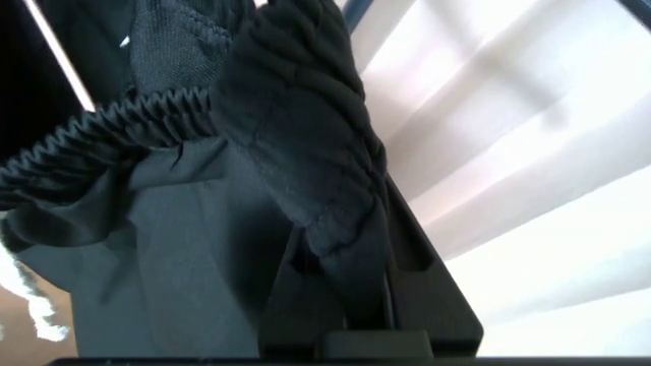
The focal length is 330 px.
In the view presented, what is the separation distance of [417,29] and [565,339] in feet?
2.28

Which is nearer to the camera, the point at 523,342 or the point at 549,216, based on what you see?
the point at 549,216

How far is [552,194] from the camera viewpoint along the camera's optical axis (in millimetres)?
519

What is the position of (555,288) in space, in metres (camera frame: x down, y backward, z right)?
(0.203, -0.614, 0.448)

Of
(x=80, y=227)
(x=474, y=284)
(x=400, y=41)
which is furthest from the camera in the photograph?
(x=474, y=284)

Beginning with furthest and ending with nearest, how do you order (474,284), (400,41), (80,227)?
(474,284)
(400,41)
(80,227)

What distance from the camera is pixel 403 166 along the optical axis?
66.1cm

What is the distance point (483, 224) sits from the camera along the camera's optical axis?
0.63 meters

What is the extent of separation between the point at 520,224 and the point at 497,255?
0.324ft

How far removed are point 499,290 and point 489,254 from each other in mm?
104

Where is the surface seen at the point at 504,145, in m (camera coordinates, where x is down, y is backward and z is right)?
(-0.060, -0.528, 0.297)

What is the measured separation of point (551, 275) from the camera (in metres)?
0.60

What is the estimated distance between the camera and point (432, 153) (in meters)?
0.60

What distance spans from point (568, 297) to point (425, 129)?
0.42 m

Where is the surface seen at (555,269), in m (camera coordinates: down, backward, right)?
(0.162, -0.595, 0.433)

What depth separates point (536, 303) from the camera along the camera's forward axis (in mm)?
666

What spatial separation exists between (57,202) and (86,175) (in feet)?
0.07

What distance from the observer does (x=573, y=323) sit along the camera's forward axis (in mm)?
647

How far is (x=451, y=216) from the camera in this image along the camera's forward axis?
666 mm

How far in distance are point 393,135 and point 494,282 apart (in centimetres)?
38.8

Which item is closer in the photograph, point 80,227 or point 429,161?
point 80,227

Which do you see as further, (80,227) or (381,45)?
(381,45)

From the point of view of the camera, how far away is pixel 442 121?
22.12 inches
